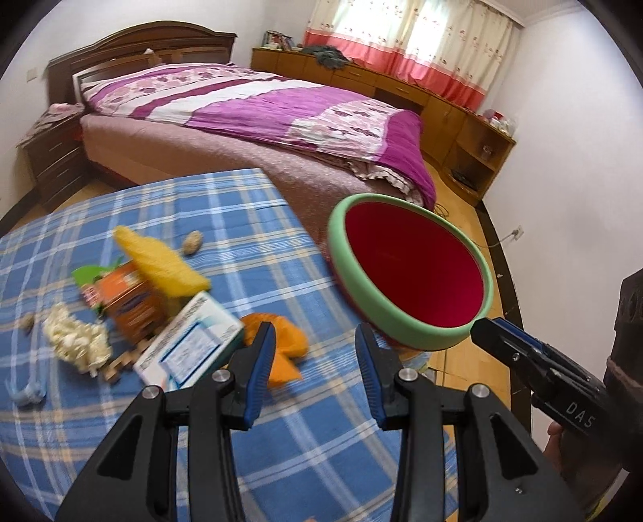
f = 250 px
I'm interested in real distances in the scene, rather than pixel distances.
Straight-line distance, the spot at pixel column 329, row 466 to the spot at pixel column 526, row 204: 1862 mm.
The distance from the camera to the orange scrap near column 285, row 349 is 187 mm.
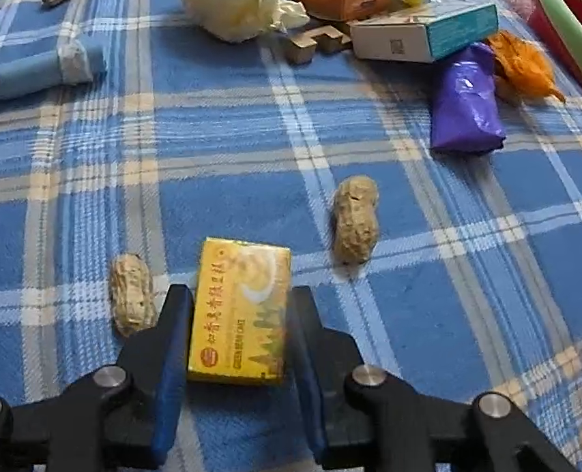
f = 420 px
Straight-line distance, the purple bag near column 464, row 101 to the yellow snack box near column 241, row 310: 144 mm.
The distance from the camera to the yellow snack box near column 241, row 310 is 117 mm.
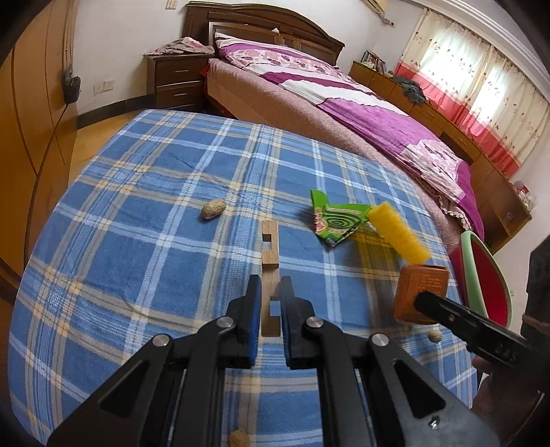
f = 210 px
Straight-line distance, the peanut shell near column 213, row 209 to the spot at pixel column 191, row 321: 100 mm.
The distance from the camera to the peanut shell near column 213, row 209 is 187 mm.
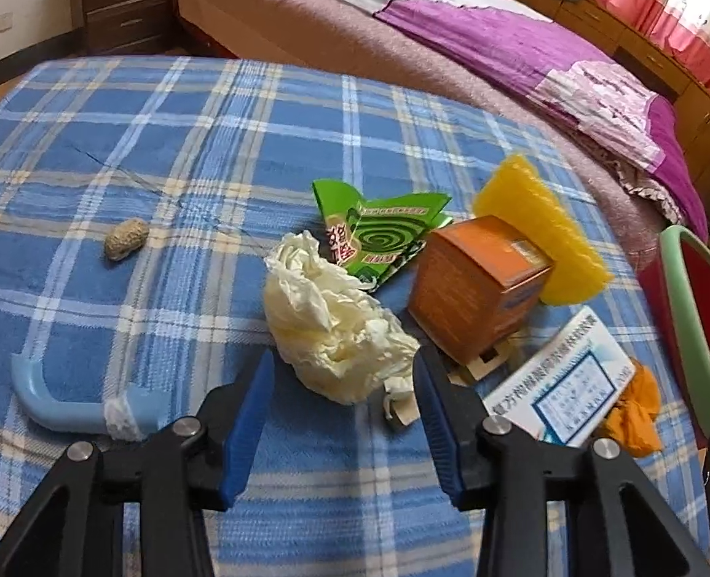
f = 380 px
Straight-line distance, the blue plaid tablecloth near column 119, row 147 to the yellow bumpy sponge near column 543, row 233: 248 mm.
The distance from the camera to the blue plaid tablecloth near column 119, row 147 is 195 mm.
